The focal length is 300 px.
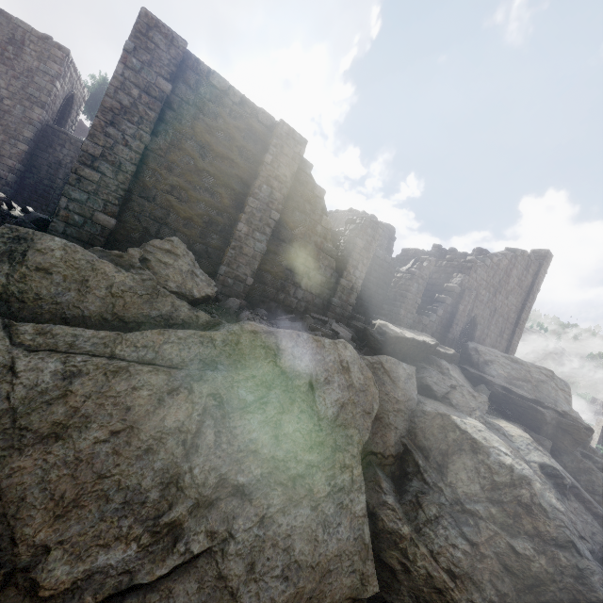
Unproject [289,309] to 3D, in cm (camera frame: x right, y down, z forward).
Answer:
(-51, 34, 1296)

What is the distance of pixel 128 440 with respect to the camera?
5648mm

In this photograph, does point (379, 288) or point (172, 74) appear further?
point (379, 288)

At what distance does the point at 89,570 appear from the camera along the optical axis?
190 inches

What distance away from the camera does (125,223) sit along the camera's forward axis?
920 cm

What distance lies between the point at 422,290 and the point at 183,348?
1406cm

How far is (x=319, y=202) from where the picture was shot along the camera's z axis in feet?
41.8

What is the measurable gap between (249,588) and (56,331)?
617 cm

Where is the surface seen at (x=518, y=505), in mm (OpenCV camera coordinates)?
(5470, 5138, 7594)

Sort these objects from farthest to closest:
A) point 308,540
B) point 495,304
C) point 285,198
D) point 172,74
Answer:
point 495,304 → point 285,198 → point 172,74 → point 308,540

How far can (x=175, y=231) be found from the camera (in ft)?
32.8

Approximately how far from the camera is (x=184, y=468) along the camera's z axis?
586cm

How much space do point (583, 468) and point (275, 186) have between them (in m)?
19.1

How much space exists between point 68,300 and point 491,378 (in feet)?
62.0

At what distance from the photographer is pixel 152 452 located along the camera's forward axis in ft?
18.9

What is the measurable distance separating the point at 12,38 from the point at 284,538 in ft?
95.6

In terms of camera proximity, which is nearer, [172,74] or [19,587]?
[19,587]

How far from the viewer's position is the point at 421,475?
8.63m

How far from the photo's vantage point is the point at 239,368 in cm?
713

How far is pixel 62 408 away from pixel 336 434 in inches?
229

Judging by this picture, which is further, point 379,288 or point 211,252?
point 379,288

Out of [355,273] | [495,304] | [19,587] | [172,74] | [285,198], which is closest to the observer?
[19,587]

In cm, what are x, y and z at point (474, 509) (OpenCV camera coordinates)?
(445, 535, 776)
